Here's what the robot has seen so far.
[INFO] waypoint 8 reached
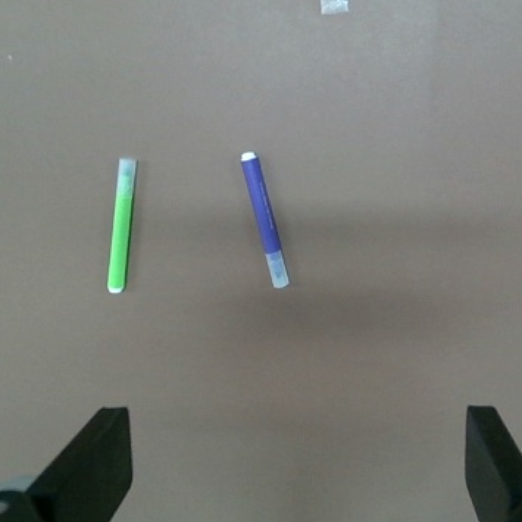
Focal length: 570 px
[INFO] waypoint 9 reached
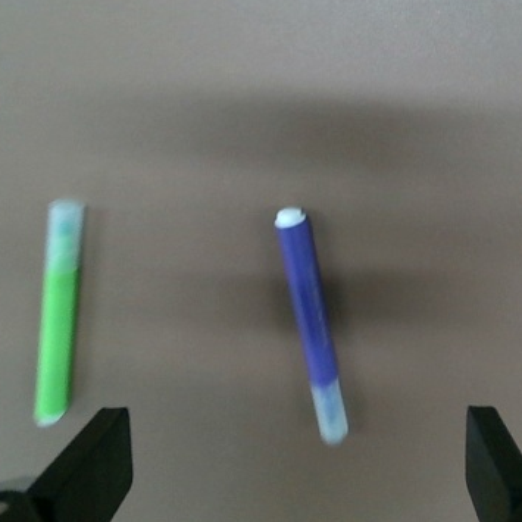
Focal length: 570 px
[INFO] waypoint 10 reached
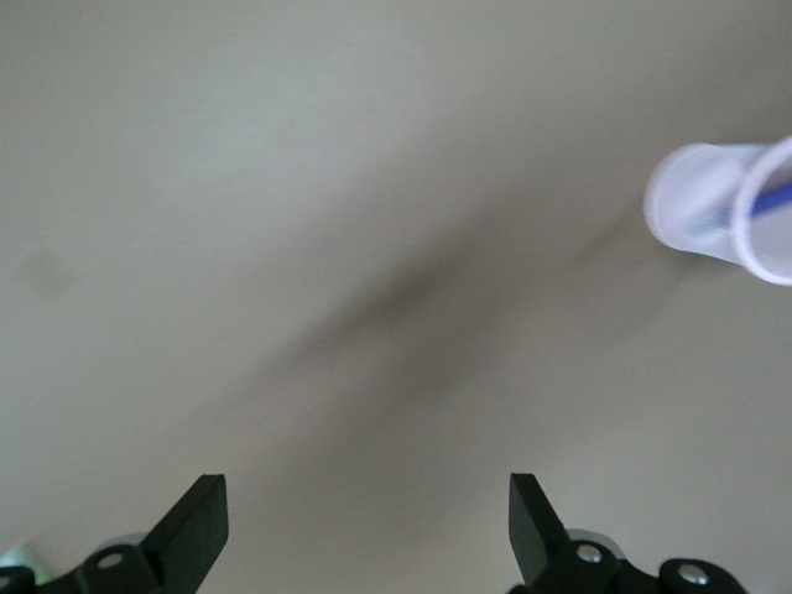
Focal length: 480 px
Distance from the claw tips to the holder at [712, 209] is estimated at 295 mm.
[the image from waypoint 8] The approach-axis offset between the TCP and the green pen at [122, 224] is 383 mm.
